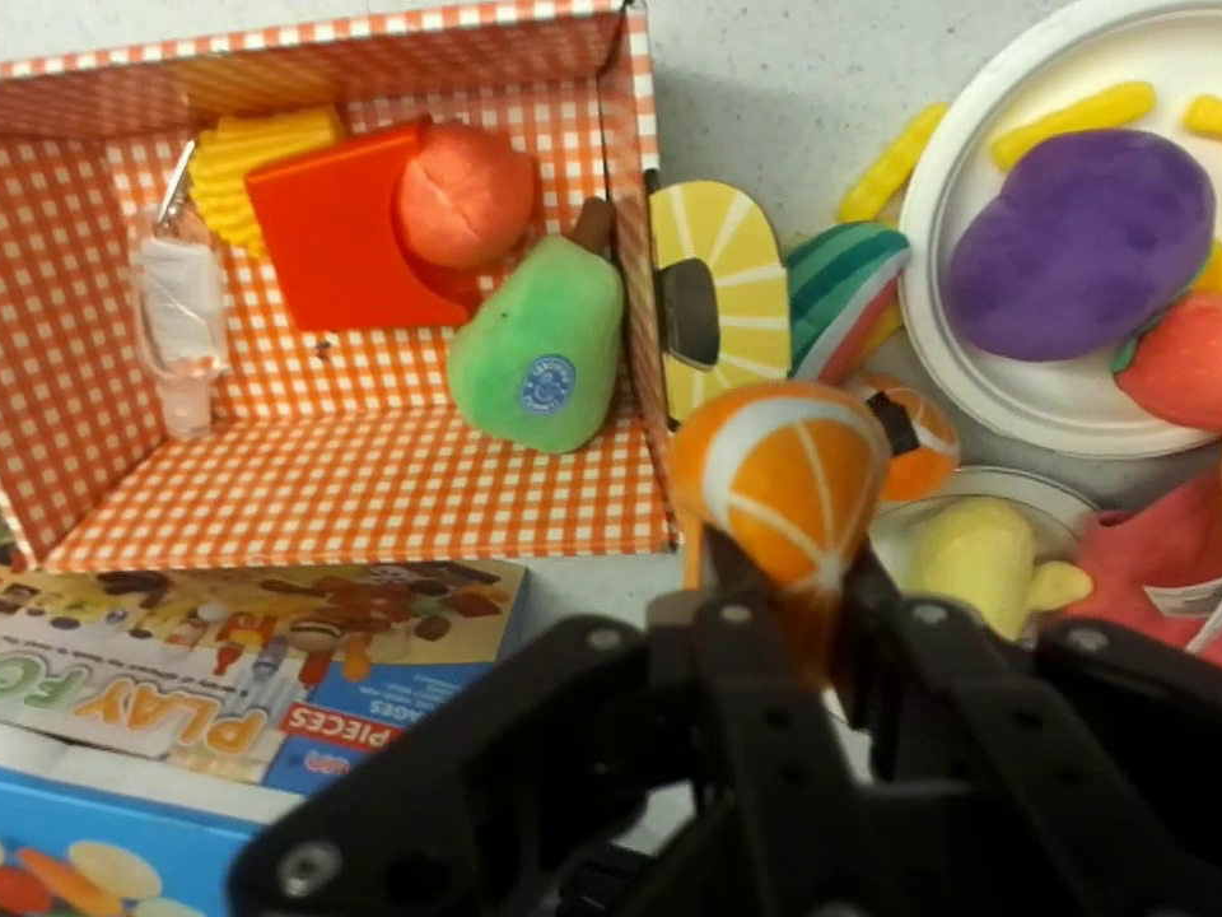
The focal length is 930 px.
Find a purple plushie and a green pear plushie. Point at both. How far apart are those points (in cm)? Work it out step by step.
Purple plushie: at (1085, 242), depth ≈ 30.1 cm
Green pear plushie: at (545, 352), depth ≈ 33.8 cm
Offset in the image plane ≈ 17.9 cm
Depth offset = 33.8 − 30.1 = 3.7 cm
Total distance = √(offset in the image plane² + depth offset²) = √(17.9² + 3.7²) = 18.3 cm
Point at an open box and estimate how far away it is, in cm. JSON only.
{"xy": [351, 490], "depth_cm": 37.6}
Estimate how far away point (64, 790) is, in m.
0.305
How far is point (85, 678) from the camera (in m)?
0.343
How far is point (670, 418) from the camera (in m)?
0.306
